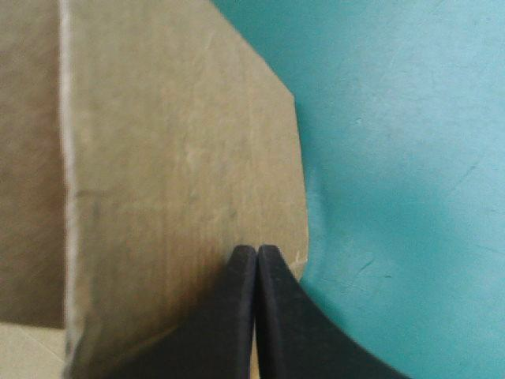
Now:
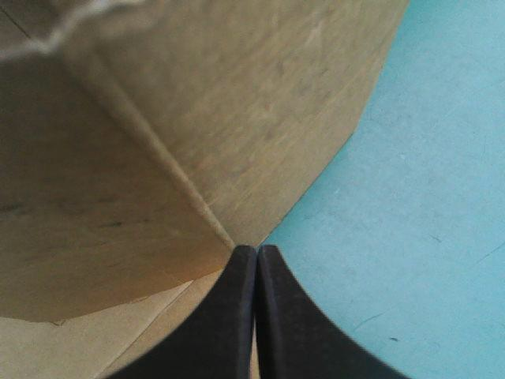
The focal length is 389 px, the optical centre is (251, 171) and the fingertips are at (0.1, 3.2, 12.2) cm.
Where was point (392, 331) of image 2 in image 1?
[386, 270]
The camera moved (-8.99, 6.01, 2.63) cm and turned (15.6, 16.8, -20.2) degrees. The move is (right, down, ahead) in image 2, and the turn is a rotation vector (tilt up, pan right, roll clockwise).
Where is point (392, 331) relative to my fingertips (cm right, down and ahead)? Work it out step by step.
In image 1: (386, 270)
Lens distortion: small
With the camera's turn undone = (386, 270) rotated by (-15.6, -16.8, 20.2) degrees = (213, 411)
Disparity in x = 213 − 392 = -179 px
Pixels from centre = 213 − 251 = -38 px
Depth = (focal length × move right − pixels from centre × move ahead) / disparity = (389 × (-8.99) − (-38) × 2.63) / (-179) = (-3497.11 − (-99.94)) / (-179) = -3397.17 / (-179) = 19.0 cm
Right of the camera = (x − centre x) × depth / focal length = (392 − 251) × 19.0 / 389 = 6.9 cm
Down from the camera = (y − centre y) × depth / focal length = (331 − 171) × 19.0 / 389 = 7.8 cm
From the fingertips = (right, down, depth) − fingertips = (6.9, 7.8, 19.0) − (0.1, 3.2, 12.2) = (6.8, 4.6, 6.8) cm
Would closing now pinch that exact spot? no
